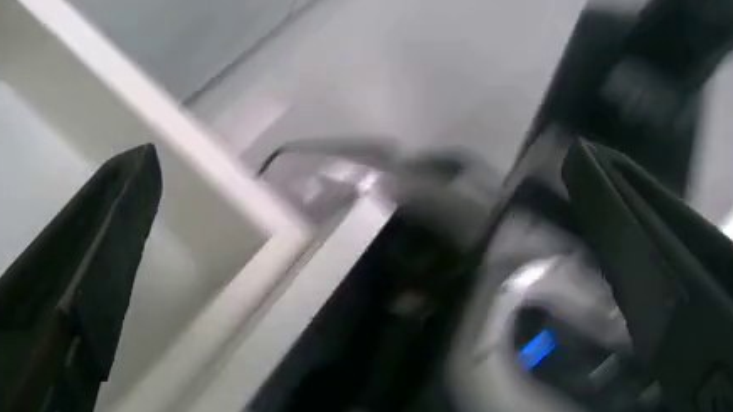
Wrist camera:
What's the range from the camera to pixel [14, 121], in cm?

Roughly 36.0 centimetres

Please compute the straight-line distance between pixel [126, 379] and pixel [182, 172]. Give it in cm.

Roughly 14.6 centimetres

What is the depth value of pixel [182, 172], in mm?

Roughly 298 millimetres

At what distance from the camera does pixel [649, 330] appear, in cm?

Roughly 10.6 centimetres

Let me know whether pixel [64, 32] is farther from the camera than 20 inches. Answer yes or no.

No

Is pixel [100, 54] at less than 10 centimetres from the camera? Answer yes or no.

No

